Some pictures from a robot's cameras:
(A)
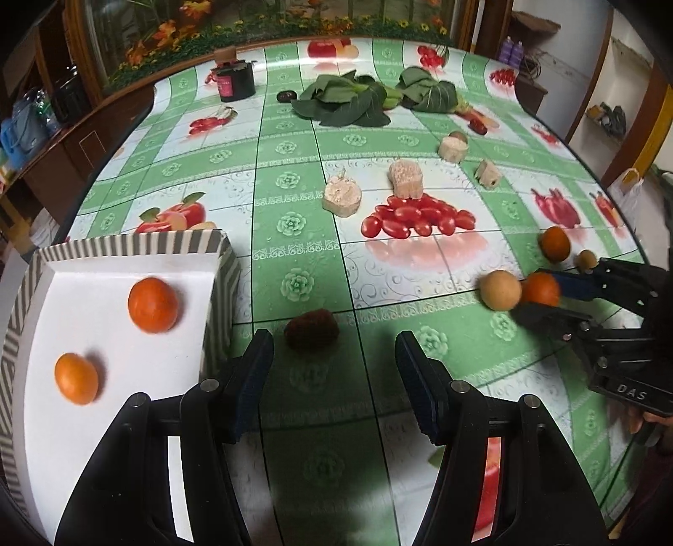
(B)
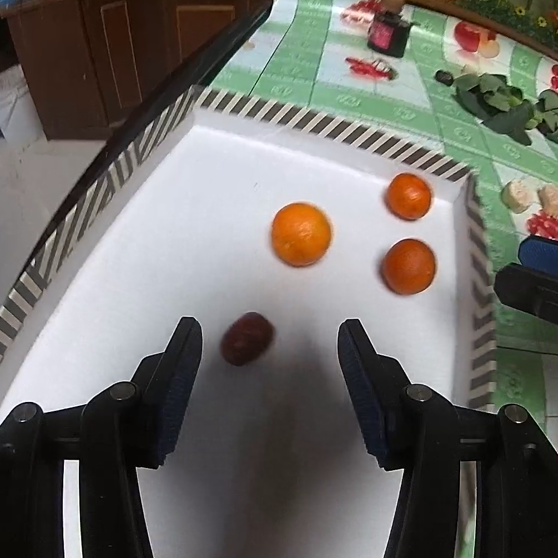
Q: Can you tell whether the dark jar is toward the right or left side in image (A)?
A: left
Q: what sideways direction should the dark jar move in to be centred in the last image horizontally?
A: left
